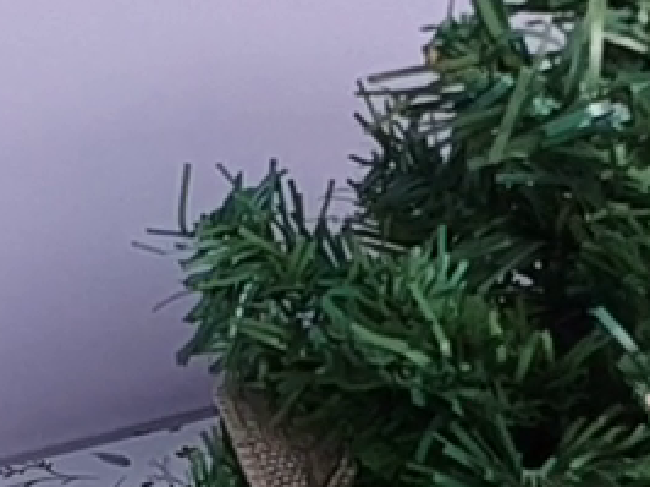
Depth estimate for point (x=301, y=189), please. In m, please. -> Close to 0.649 m.
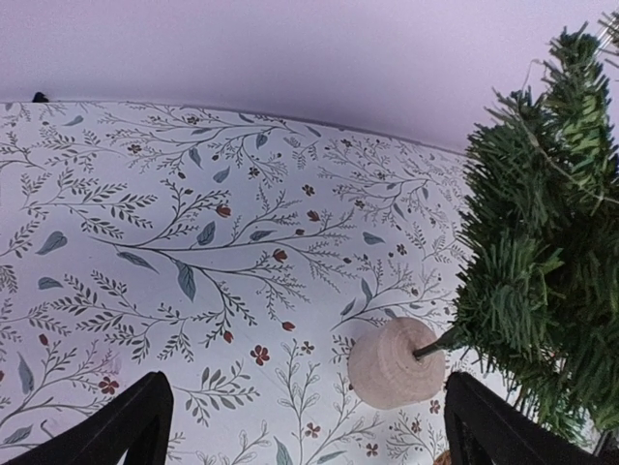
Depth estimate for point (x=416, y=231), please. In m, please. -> Close to 0.451 m.
